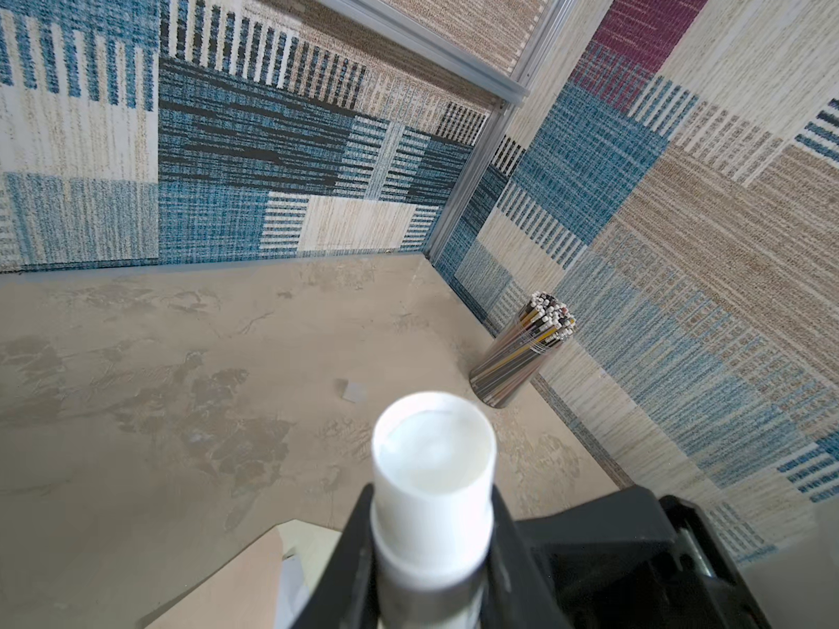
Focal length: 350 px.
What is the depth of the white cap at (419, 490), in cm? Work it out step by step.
Physical span ~ 2.1 cm
Endpoints: (375, 489), (491, 492)
Span in pixels = sqrt((491 - 375)**2 + (492 - 489)**2) = 116 px
Distance = focal length * physical span / span in pixels = 350 * 2.1 / 116 = 6.3 cm
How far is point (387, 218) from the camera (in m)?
0.753
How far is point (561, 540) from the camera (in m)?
0.116
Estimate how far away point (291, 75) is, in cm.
46.8
